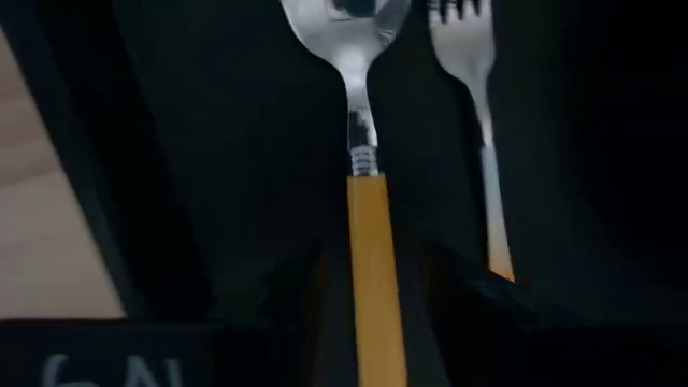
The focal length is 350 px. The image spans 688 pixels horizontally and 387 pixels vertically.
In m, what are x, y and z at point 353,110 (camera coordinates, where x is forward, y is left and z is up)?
(0.113, -0.002, 0.028)

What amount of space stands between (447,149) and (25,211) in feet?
0.484

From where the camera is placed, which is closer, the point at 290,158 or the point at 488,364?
the point at 488,364

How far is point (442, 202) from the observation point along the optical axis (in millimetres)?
131

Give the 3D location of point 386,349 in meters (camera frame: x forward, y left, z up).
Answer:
(0.094, -0.011, -0.041)

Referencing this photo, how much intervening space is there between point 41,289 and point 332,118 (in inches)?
4.74

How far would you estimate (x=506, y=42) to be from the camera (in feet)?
0.394

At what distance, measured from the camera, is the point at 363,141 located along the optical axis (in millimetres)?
113

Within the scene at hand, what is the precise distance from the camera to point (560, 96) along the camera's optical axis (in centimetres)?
12.6

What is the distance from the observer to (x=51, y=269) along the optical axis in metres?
0.122

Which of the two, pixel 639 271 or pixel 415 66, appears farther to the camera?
pixel 639 271

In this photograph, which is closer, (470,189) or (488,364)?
(488,364)

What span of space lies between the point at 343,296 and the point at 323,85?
0.256 ft

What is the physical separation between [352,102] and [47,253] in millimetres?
118

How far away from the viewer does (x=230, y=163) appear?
119 millimetres

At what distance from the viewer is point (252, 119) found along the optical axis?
0.383ft

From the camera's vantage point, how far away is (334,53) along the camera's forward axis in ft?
0.348
